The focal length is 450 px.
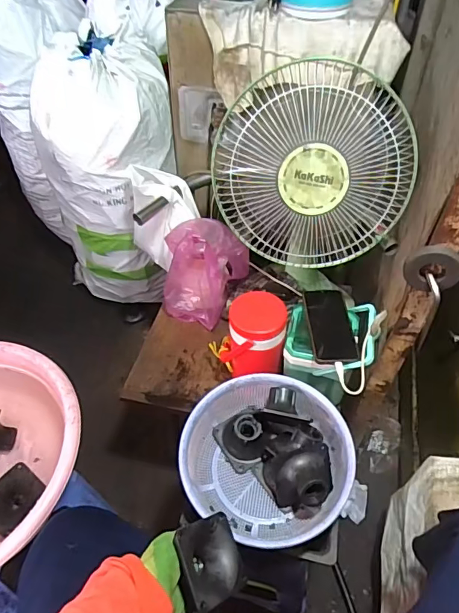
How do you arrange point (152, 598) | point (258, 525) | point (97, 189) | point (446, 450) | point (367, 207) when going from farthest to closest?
point (97, 189) > point (446, 450) > point (367, 207) > point (258, 525) > point (152, 598)

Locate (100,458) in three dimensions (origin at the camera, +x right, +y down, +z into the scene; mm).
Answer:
(-418, 490, 1460)

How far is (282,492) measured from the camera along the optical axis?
690mm

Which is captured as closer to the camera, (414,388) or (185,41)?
(185,41)

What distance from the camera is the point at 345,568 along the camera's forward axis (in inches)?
44.02

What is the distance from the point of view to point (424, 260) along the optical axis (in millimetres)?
585

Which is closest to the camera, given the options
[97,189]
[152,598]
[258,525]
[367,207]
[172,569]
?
[152,598]

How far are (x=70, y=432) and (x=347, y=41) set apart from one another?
0.952 meters

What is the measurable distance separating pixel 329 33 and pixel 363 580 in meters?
1.262

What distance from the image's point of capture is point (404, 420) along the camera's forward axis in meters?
1.288

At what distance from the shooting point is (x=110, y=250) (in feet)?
4.492

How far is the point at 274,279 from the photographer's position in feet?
3.364

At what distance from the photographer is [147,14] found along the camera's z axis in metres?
1.287

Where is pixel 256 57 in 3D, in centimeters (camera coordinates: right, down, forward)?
(6.0, -55.9, 101.2)

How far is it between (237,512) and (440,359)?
0.626m

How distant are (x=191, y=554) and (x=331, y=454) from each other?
0.303m

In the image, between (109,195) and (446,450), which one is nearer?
(446,450)

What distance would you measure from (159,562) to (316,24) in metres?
1.030

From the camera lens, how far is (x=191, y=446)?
735 millimetres

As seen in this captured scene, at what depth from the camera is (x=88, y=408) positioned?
1.489 meters

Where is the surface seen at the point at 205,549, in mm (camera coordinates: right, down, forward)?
(-30, 309, 575)

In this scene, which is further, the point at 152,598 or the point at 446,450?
the point at 446,450

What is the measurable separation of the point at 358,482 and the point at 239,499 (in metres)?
0.600
